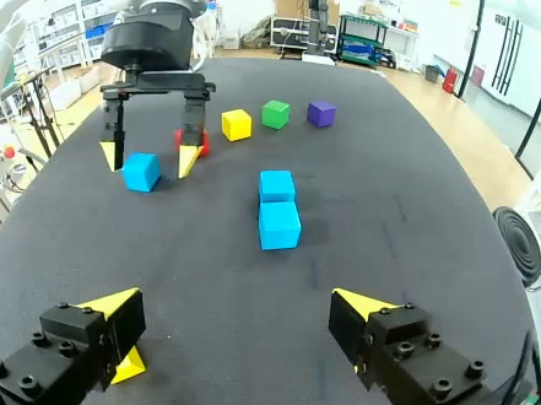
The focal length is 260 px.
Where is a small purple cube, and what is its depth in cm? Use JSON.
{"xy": [320, 115], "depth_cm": 35.8}
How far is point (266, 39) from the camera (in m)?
3.539
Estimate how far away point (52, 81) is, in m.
3.056
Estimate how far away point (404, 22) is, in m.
3.103
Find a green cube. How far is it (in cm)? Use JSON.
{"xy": [275, 109], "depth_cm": 34.8}
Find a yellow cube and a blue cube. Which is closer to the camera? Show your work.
Yellow cube: at (236, 122), depth: about 32.4 cm
Blue cube: at (280, 222), depth: about 20.8 cm
Comparison: 20.8 < 32.4
Closer: blue cube
